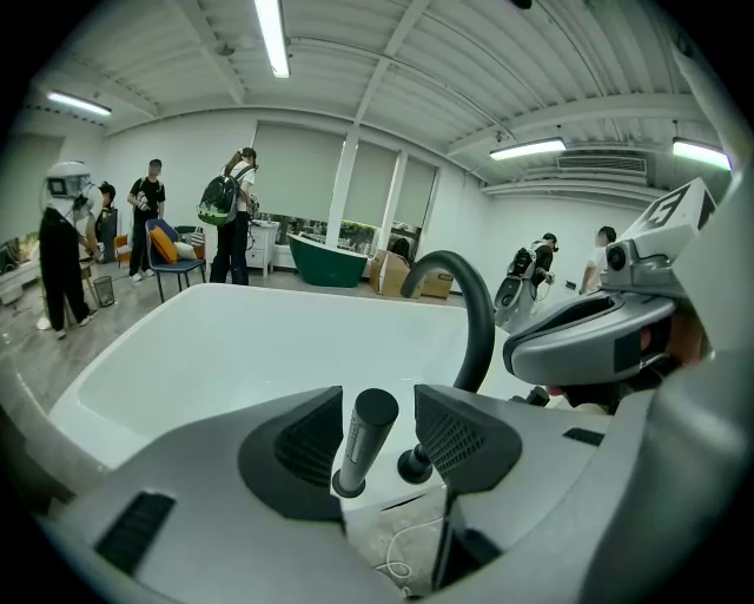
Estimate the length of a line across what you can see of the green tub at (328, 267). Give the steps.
Actual size ≈ 100.7 cm
Edge pixels: (292, 256), (360, 276)
Size in pixels = √((360 - 292)² + (276 - 256)²) = 71 px
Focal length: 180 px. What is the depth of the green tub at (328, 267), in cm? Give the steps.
Depth = focal length × actual size / size in pixels = 180 × 100.7 / 71 = 255.3 cm
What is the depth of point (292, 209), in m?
2.597
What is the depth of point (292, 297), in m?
0.710
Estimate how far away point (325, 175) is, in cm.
251.8
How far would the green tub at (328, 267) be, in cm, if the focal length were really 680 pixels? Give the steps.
Depth = focal length × actual size / size in pixels = 680 × 100.7 / 71 = 964.5 cm
